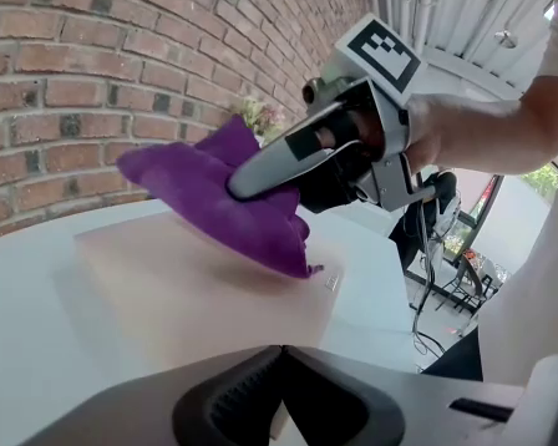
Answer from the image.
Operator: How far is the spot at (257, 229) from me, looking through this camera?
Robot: Close to 14.7 cm.
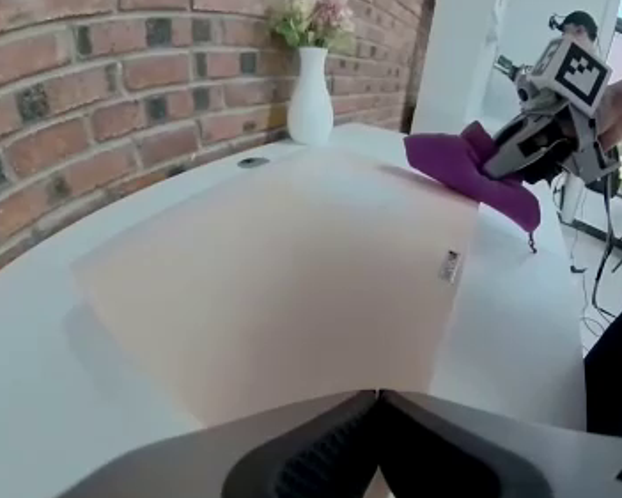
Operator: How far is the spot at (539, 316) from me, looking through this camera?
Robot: Close to 20.5 cm.
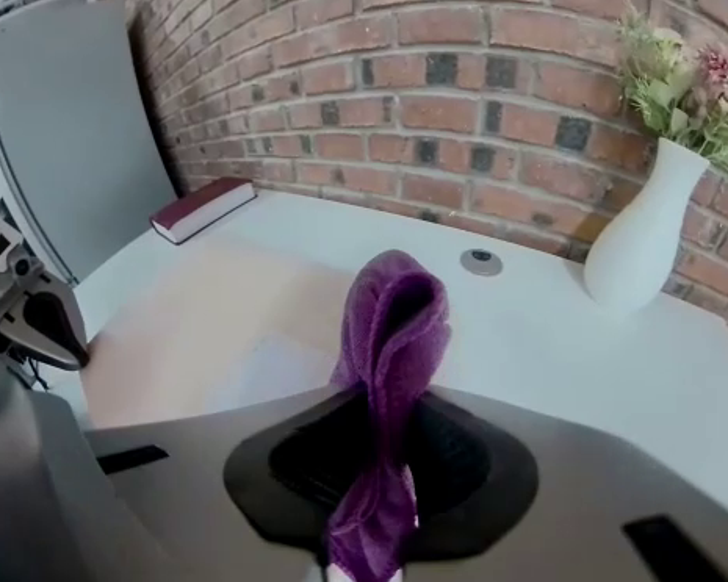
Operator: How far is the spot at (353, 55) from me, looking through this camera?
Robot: Close to 25.6 cm.
